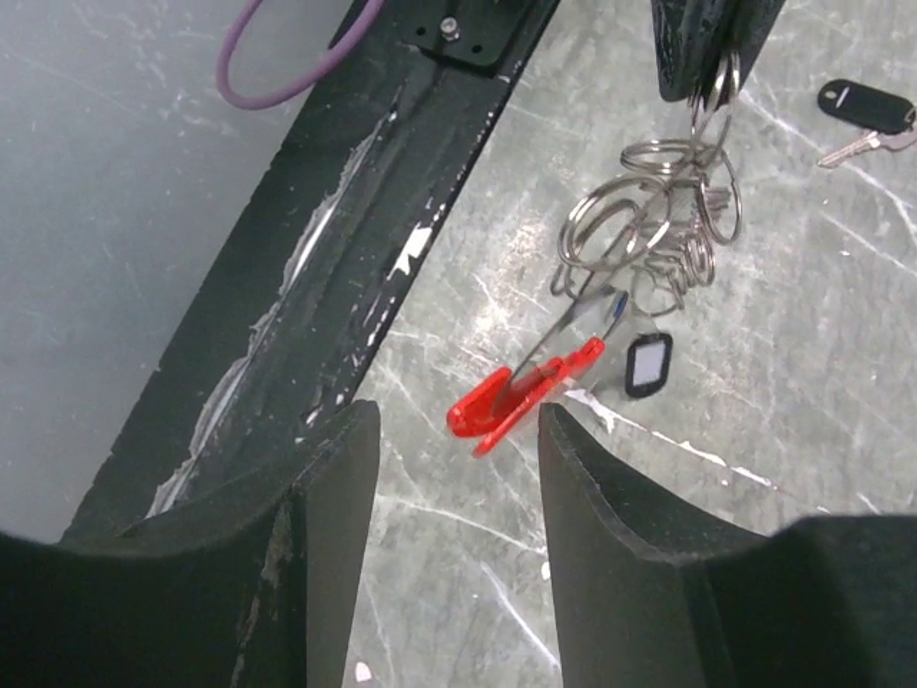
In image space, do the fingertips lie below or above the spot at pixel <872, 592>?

In the image, the fingertips are above the spot at pixel <872, 592>.

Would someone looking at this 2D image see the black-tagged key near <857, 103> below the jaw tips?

No.

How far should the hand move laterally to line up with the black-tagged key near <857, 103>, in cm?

About 21.0 cm right, I think.

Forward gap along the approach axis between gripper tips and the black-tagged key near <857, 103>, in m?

0.231 m in the pointing direction.

